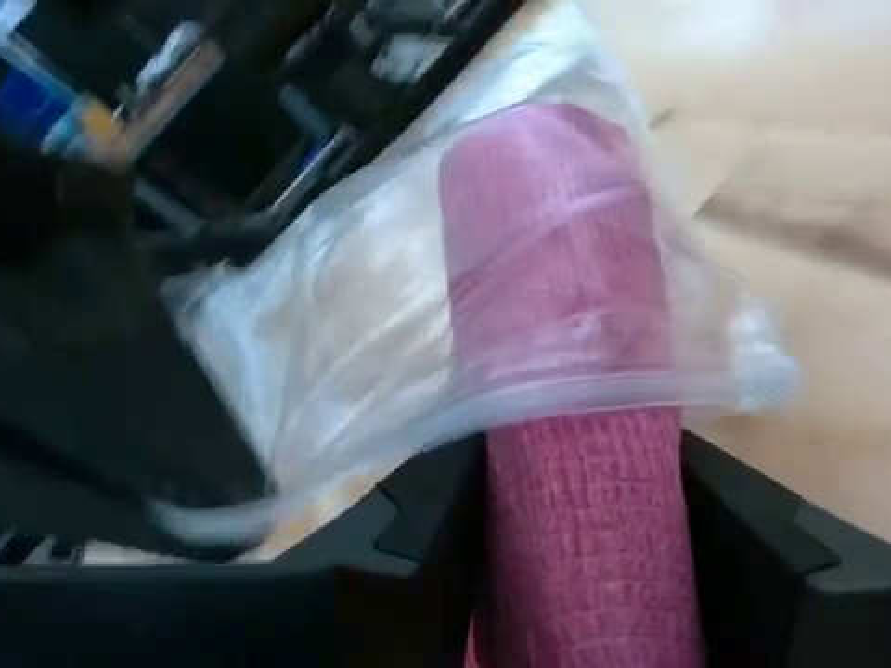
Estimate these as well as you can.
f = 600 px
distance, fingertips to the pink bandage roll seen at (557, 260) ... 0.036 meters.
